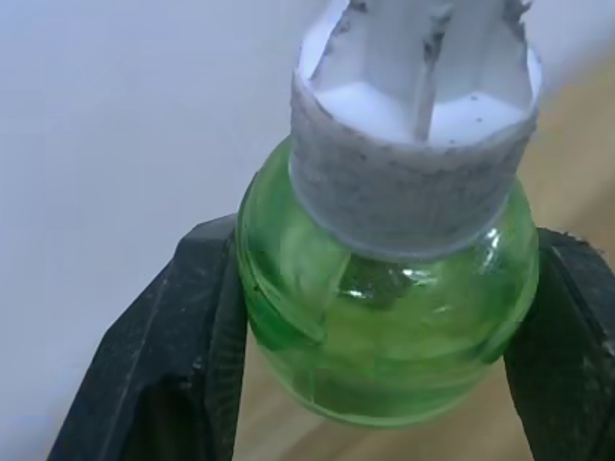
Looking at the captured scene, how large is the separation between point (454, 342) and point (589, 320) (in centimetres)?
1.6

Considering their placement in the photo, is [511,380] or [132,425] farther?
[511,380]

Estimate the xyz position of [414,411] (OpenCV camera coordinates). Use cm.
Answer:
(1.5, 2.5, 8.1)

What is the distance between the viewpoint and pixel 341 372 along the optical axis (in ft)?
0.24

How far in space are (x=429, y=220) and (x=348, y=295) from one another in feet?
0.05

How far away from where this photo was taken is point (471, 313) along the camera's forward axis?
0.230ft

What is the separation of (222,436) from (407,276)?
3.0 centimetres

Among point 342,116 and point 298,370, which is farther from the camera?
point 298,370

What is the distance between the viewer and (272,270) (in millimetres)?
72

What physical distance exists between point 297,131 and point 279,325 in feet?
0.09

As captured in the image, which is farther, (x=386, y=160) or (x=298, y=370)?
(x=298, y=370)

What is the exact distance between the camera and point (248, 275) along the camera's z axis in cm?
7.6

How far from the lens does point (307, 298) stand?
0.07 metres

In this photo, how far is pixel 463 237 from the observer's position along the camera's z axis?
6.5 cm

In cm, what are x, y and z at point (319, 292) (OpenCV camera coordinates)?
(0.1, 0.7, 7.0)

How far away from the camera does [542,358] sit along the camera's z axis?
0.08 m

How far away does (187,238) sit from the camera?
82 mm
